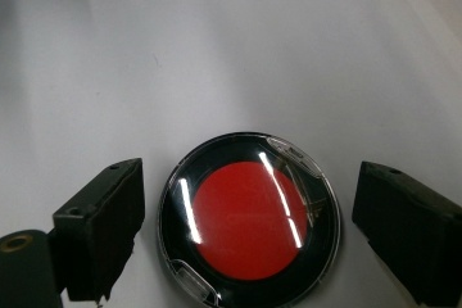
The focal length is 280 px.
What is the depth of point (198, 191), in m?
0.099
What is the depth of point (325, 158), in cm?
10.9
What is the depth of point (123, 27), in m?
0.134
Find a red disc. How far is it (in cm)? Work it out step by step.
Position in the image: (249, 208)
Opposite edges: (249, 162), (249, 279)
Span in pixels = 279 − 162 = 117 px
Physical span ≈ 3.9 cm
Distance from the camera = focal length × physical span / span in pixels = 280 × 3.9 / 117 = 9.3 cm
